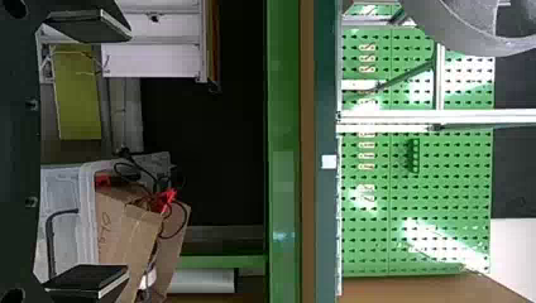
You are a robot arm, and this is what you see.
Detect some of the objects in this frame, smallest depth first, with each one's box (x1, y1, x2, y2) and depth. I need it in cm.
- gray round wheel: [401, 0, 536, 57]; 28.9 cm
- white plastic bin: [34, 165, 96, 283]; 65.8 cm
- cardboard box: [96, 187, 190, 303]; 68.5 cm
- red clamp: [152, 188, 177, 213]; 80.6 cm
- black cable: [114, 148, 187, 193]; 81.3 cm
- white drawer unit: [40, 0, 209, 82]; 87.3 cm
- yellow-green panel: [53, 44, 101, 140]; 98.8 cm
- white cylinder: [168, 269, 235, 294]; 112.5 cm
- black cable: [169, 167, 187, 191]; 128.1 cm
- green pegboard: [341, 29, 494, 276]; 128.6 cm

